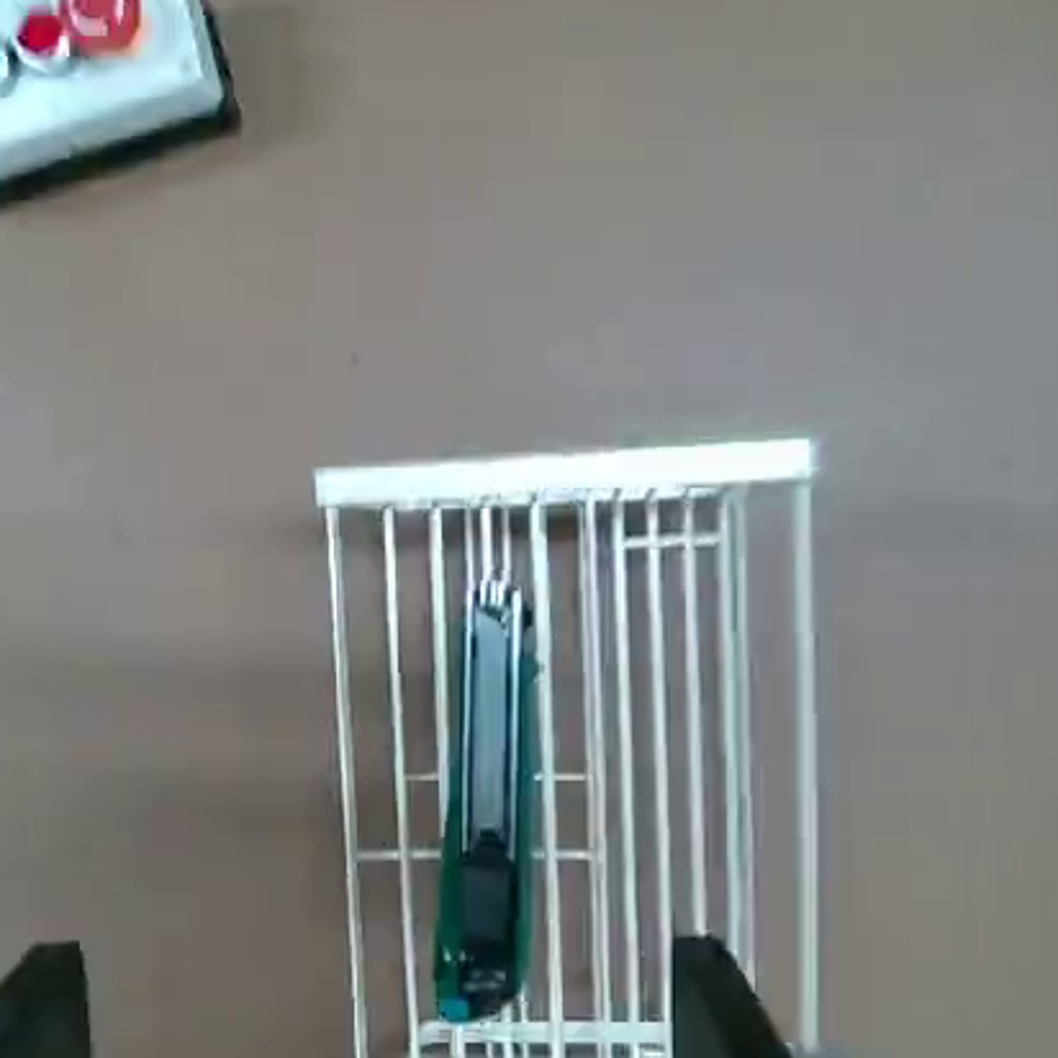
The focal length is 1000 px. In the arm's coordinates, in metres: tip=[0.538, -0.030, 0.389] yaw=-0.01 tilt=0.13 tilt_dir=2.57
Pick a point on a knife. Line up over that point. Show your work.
Knife: pixel (489, 797)
Where the gripper would land: (490, 707)
Gap right in the picture ≈ 0.000 m
Gap up in the picture ≈ -0.034 m
Picture right, in the arm's axes = (cos(yaw), sin(yaw)) = (cos(-0.01), sin(-0.01)) = (1.000, -0.010)
Picture up, in the arm's axes = (-sin(yaw), cos(yaw)) = (0.010, 1.000)
Move = gap right × picture right + gap up × picture up = 0.000 × (1.000, -0.010) + (-0.034) × (0.010, 1.000) = (0.000, -0.034) m
Goal = tip + move = (0.538, -0.030) + (0.000, -0.034) = (0.538, -0.064) m
Length of the move = √(0.000² + (-0.034)²) = 0.034 m
Already lined up (within 0.02 m)? 0.034 ≥ 0.02, so no
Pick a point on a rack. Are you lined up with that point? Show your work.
Rack: pixel (568, 471)
Where the gripper would land: (490, 707)
Gap right in the picture ≈ 0.030 m
Gap up in the picture ≈ 0.089 m
Picture right, in the arm's axes = (cos(yaw), sin(yaw)) = (cos(-0.01), sin(-0.01)) = (1.000, -0.010)
Picture up, in the arm's axes = (-sin(yaw), cos(yaw)) = (0.010, 1.000)
Move = gap right × picture right + gap up × picture up = 0.030 × (1.000, -0.010) + 0.089 × (0.010, 1.000) = (0.031, 0.089) m
Goal = tip + move = (0.538, -0.030) + (0.031, 0.089) = (0.569, 0.059) m
Length of the move = √(0.031² + 0.089²) = 0.094 m
Lined up (within 0.02 m)? 0.094 ≥ 0.02, so no
